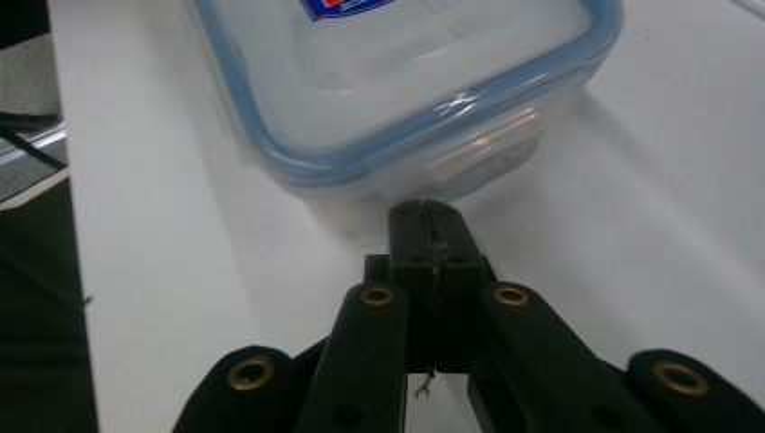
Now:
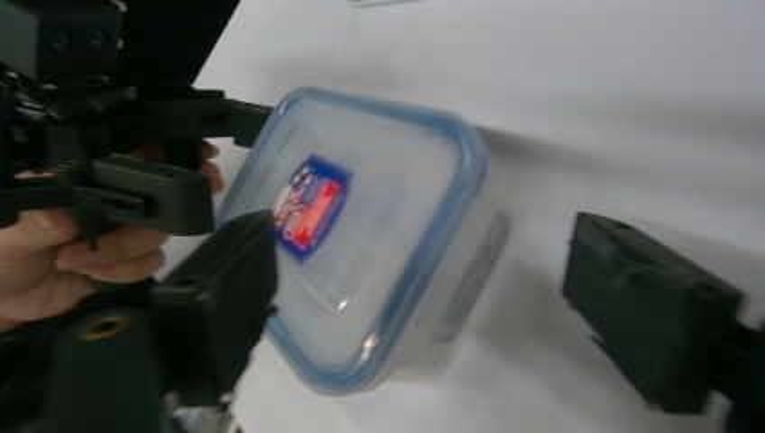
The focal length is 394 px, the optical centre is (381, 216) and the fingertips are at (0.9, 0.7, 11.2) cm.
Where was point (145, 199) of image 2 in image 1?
out of view
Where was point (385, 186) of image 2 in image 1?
[479, 3]
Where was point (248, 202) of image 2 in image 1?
out of view
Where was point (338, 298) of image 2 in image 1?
[344, 81]
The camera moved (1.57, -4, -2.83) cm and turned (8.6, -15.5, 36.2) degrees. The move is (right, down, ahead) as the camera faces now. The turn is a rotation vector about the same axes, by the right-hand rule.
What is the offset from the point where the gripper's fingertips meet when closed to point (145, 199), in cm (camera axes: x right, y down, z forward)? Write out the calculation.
Match in image 1: out of view, so can't triangulate
Estimated depth ≈ 12.9 cm
Right of the camera = (x - centre x) · depth / focal length = (145 - 381) · 12.9 / 394 = -7.7 cm
Down from the camera = (y - centre y) · depth / focal length = (199 - 216) · 12.9 / 394 = -0.6 cm
From the fingertips = (right, down, depth) - fingertips = (-7.7, -0.6, 12.9) - (0.9, 0.7, 11.2) = (-8.6, -1.3, 1.7) cm
Between the fingers? no
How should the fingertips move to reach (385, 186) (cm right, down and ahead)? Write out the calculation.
Match in image 1: (479, 3)
Lens distortion: small
Corrected for the turn = (479, 3) rotated by (-8.6, 15.5, -36.2) degrees = (452, 14)
Parallax in y = 14 - 186 = -172 px
Pixels from centre = 14 - 216 = -202 px
Depth = (focal length · move down - pixels from centre · move ahead) / parallax = (394 · (-4) - (-202) · (-2.83)) / (-172) = (-1576 - 571.66) / (-172) = -2147.66 / (-172) = 12.5 cm
Right of the camera = (x - centre x) · depth / focal length = (385 - 381) · 12.5 / 394 = 0.1 cm
Down from the camera = (y - centre y) · depth / focal length = (186 - 216) · 12.5 / 394 = -1.0 cm
From the fingertips = (right, down, depth) - fingertips = (0.1, -1.0, 12.5) - (0.9, 0.7, 11.2) = (-0.8, -1.7, 1.3) cm
Between the fingers? no
